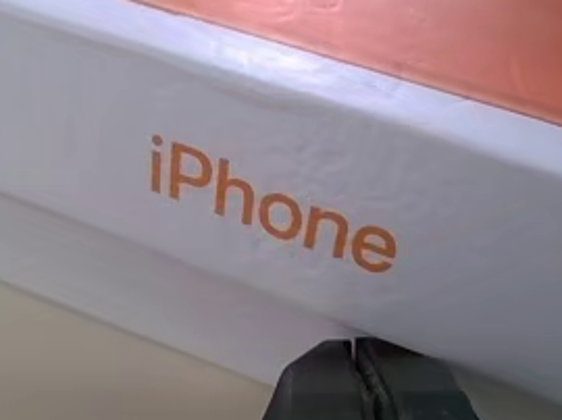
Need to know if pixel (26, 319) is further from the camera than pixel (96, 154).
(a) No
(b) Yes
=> (b) Yes
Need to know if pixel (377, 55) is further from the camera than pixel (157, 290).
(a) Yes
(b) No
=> (b) No
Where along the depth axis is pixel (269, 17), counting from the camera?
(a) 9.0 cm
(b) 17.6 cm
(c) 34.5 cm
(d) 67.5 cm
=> (a) 9.0 cm
